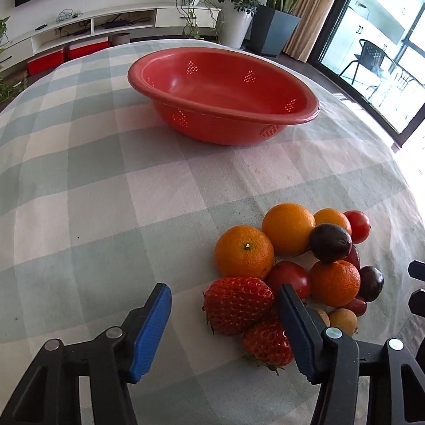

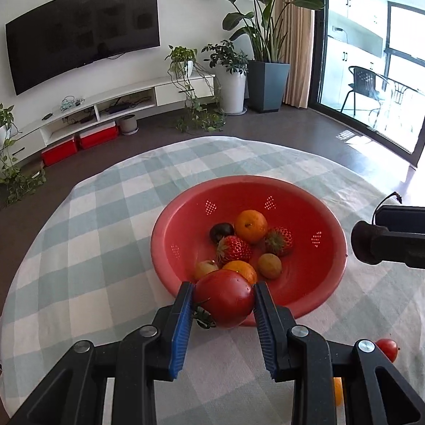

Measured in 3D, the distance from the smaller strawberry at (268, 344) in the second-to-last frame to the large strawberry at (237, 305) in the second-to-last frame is 27 millimetres.
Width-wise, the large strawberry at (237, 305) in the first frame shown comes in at 38 millimetres.
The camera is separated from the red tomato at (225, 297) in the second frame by 102 millimetres.
